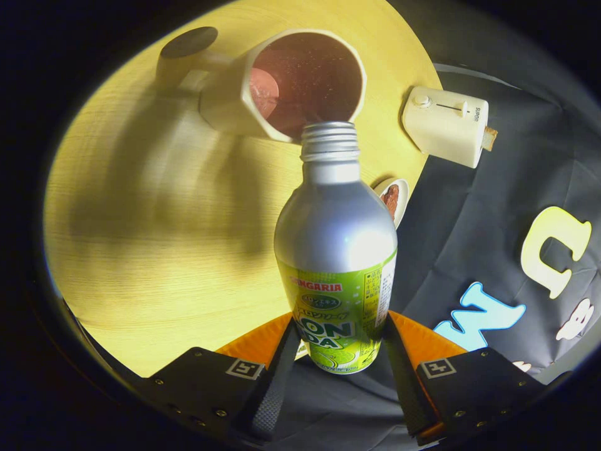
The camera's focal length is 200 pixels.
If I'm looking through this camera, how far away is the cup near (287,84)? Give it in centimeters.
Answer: 17.2 cm
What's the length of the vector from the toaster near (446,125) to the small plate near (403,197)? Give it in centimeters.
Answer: 25.9 cm
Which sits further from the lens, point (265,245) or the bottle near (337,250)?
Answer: point (265,245)
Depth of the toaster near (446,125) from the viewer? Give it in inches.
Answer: 10.5 in
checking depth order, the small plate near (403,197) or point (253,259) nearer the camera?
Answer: point (253,259)
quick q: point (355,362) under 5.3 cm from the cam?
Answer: no
